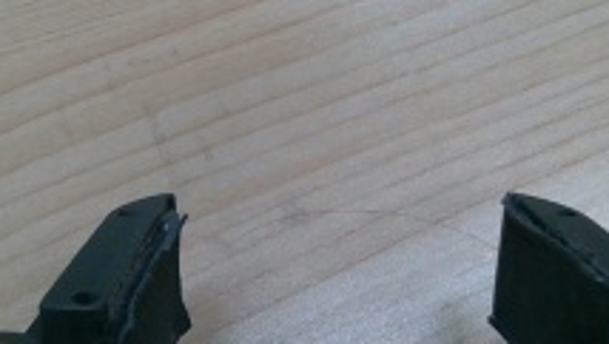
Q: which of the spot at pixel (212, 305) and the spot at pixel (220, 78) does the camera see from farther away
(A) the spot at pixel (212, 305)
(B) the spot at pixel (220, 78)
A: B
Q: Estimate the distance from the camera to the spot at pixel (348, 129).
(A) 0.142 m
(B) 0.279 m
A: A
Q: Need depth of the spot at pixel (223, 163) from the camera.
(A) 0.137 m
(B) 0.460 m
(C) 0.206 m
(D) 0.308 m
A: A
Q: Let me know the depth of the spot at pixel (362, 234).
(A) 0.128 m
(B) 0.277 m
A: A
